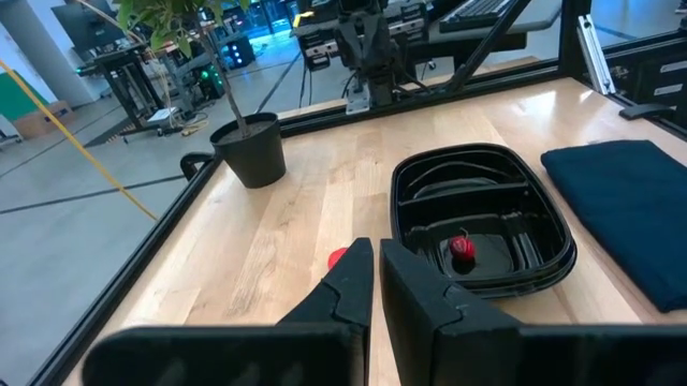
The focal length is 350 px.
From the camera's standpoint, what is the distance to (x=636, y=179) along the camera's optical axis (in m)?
0.371

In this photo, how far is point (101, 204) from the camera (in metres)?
2.934

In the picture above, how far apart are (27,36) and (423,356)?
23.501 ft

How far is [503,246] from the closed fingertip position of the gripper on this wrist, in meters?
0.297

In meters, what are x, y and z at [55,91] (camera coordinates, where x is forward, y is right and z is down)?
(5.388, -4.566, -1.637)

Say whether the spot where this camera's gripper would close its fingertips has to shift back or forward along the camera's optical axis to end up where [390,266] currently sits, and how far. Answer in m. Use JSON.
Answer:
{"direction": "back", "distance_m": 0.021}

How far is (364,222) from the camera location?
454 millimetres

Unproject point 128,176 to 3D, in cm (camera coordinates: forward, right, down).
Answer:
(331.4, -209.7, -18.8)

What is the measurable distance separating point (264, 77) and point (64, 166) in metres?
2.629

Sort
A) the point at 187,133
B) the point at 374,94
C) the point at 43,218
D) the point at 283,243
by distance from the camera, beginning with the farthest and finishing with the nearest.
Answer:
the point at 187,133, the point at 43,218, the point at 374,94, the point at 283,243

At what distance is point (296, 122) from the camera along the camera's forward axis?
78.8 centimetres

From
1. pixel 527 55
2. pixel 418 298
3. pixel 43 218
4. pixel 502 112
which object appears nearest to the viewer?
pixel 418 298

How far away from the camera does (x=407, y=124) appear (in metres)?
0.667

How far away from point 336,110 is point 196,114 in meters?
4.347

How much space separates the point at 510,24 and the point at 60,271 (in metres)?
2.751

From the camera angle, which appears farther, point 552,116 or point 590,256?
point 552,116

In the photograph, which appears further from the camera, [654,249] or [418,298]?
[654,249]

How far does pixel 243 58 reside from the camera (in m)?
5.427

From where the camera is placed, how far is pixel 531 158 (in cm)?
48.1

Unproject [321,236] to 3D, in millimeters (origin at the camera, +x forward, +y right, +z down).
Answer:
(452, -32, 53)

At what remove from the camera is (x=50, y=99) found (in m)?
5.413

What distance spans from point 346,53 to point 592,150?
13.44 inches

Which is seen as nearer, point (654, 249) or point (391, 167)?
point (654, 249)

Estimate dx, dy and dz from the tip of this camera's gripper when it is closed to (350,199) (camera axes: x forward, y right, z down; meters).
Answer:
(0.395, -0.004, -0.013)

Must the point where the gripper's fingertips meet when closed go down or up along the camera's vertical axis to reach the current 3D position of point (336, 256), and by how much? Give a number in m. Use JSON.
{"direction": "down", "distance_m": 0.045}

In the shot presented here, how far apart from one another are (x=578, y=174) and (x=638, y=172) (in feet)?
0.189

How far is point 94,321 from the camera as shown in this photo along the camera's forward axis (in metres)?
0.407
